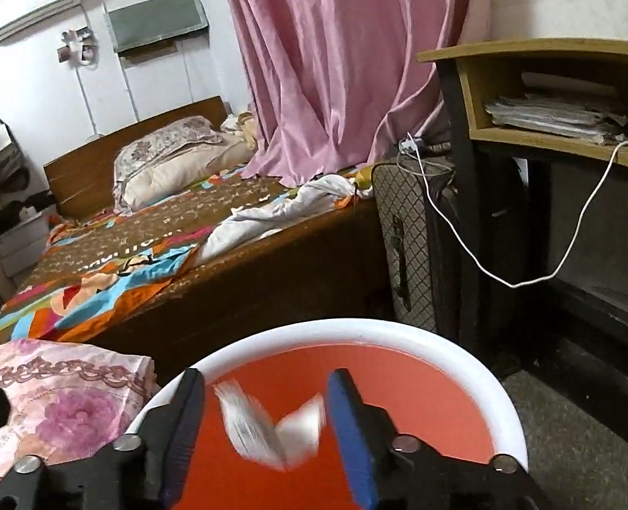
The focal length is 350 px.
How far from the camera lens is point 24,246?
163.1cm

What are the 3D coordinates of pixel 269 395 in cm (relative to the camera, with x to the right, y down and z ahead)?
(-3.9, 13.0, 30.0)

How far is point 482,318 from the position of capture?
65.9cm

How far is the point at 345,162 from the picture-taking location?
1.067 m

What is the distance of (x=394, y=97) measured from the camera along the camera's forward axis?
0.947 metres

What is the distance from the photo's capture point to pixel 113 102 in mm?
2099

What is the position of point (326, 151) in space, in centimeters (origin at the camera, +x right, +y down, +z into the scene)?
(5.1, -35.9, 117.2)

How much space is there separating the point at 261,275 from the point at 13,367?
21.20 inches

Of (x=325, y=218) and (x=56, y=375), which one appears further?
(x=325, y=218)

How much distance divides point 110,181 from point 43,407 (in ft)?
7.838

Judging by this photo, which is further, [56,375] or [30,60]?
[30,60]

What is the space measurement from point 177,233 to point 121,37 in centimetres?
203.4

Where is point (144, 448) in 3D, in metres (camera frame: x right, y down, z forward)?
(-0.039, 0.046, 0.065)

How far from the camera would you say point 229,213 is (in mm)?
1109

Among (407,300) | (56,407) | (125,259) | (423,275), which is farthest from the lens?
(125,259)

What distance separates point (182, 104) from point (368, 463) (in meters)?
2.770

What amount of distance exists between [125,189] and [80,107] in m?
0.936

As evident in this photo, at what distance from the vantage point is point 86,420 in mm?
208

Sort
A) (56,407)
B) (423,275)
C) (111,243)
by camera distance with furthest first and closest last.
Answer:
(111,243), (423,275), (56,407)

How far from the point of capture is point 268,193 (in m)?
1.209

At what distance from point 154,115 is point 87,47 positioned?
0.839 metres

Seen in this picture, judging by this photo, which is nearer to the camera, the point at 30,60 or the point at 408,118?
the point at 408,118

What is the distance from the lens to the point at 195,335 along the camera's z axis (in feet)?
2.259
